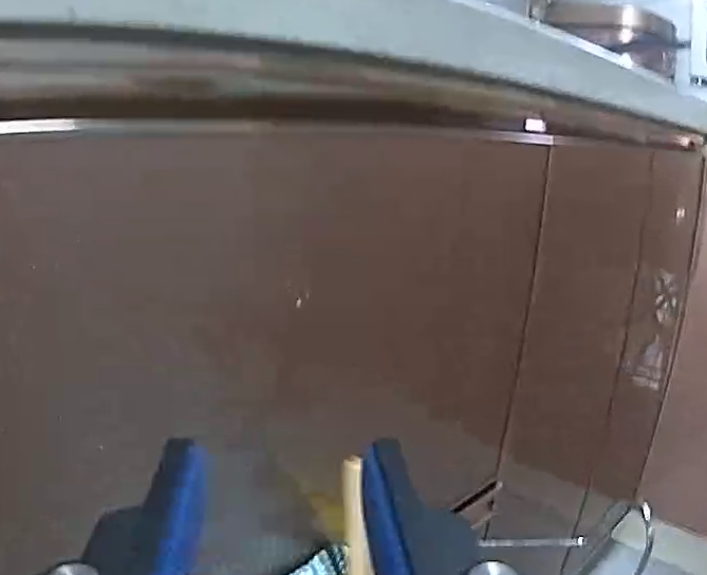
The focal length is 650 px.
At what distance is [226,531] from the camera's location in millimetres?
326

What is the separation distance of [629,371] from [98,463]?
2.357 feet

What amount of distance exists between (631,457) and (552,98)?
0.699 meters

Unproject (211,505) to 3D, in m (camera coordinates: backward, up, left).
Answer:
(-0.314, -0.112, 0.071)

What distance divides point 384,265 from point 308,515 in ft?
0.510

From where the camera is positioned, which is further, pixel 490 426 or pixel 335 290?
pixel 490 426

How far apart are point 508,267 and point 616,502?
0.695 m

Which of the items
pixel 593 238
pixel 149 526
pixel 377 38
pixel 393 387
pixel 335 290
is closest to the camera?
pixel 149 526

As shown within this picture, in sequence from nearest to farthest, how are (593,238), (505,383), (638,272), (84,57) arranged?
(84,57)
(505,383)
(593,238)
(638,272)

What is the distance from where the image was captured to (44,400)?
0.232m

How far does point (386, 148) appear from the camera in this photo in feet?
1.125

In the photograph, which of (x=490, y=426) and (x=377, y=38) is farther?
(x=490, y=426)

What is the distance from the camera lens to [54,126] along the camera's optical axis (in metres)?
0.210

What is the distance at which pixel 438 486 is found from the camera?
1.578 feet

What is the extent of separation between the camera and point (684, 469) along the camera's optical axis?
0.998 m

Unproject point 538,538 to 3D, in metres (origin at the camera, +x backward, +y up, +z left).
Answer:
(-0.714, -0.296, -0.226)

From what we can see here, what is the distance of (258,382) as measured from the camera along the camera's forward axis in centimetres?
31.7

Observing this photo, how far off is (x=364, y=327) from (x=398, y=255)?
1.81 inches

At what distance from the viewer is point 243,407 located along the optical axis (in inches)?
12.33

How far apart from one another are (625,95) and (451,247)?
0.973ft

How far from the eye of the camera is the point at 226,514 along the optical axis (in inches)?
12.71

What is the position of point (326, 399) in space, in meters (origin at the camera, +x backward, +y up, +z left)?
(-0.357, -0.062, 0.015)

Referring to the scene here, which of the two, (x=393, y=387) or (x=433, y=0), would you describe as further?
(x=393, y=387)
